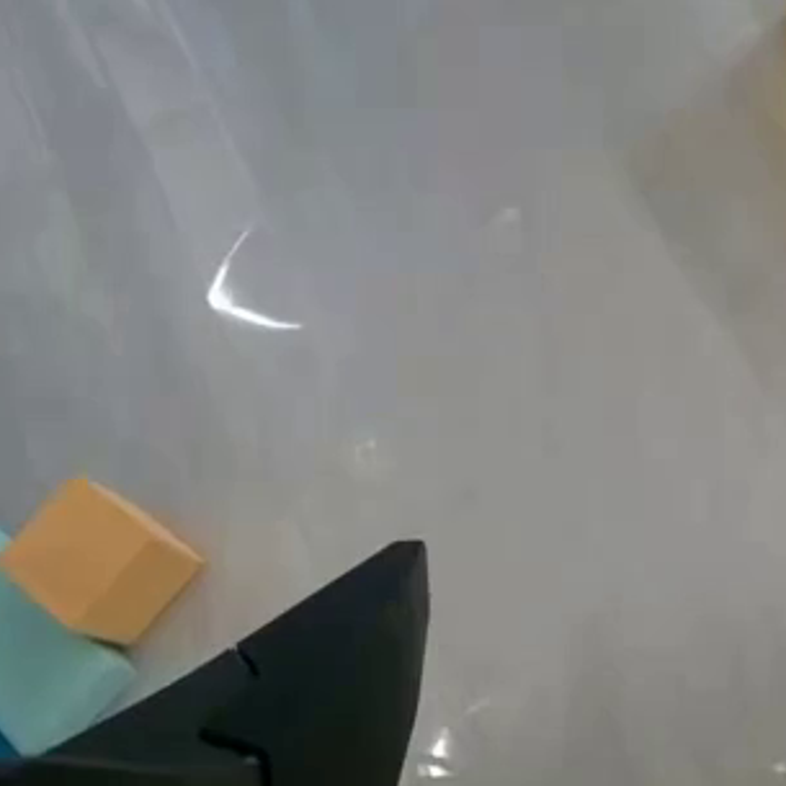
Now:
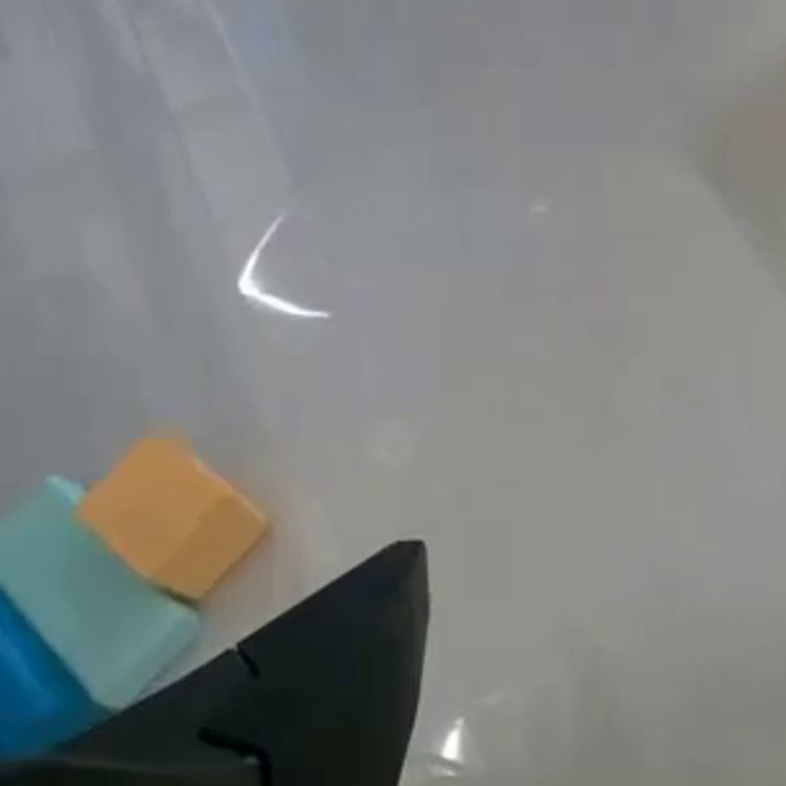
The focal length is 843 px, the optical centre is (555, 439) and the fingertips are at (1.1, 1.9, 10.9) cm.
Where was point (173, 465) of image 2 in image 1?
[100, 507]
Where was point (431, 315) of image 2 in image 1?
[393, 328]
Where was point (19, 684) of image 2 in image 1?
out of view
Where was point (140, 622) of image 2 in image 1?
[66, 673]
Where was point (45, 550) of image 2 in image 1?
out of view
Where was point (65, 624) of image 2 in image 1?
out of view
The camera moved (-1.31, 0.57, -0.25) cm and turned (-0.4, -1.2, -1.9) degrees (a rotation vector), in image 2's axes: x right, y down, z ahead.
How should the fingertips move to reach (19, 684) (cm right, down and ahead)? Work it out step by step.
Match in image 1: out of view, so can't triangulate
Estimated depth ≈ 20.0 cm
Right of the camera ≈ -12.9 cm
Down from the camera ≈ 5.9 cm
Offset = (right, down, depth) - fingertips = (-12.9, 5.9, 20.0) - (1.1, 1.9, 10.9) = (-14.0, 4.0, 9.1) cm
Would closing now pinch that exact spot? no
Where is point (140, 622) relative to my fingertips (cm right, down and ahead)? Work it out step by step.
Match in image 1: (66, 673)
Lens distortion: small
Without the rotation = (66, 673) rotated by (0.4, 1.2, 1.9) degrees = (83, 648)
Disparity in x = 83 - 140 = -57 px
Pixels from centre = 83 - 555 = -472 px
Depth = (focal length * move right - pixels from centre * move ahead) / disparity = (843 * (-1.31) - (-472) * (-0.25)) / (-57) = (-1104.33 - 118) / (-57) = -1222.33 / (-57) = 21.4 cm
Right of the camera = (x - centre x) * depth / focal length = (140 - 555) * 21.4 / 843 = -10.5 cm
Down from the camera = (y - centre y) * depth / focal length = (622 - 439) * 21.4 / 843 = 4.6 cm
Offset = (right, down, depth) - fingertips = (-10.5, 4.6, 21.4) - (1.1, 1.9, 10.9) = (-11.6, 2.7, 10.5) cm
Would closing now pinch that exact spot? no
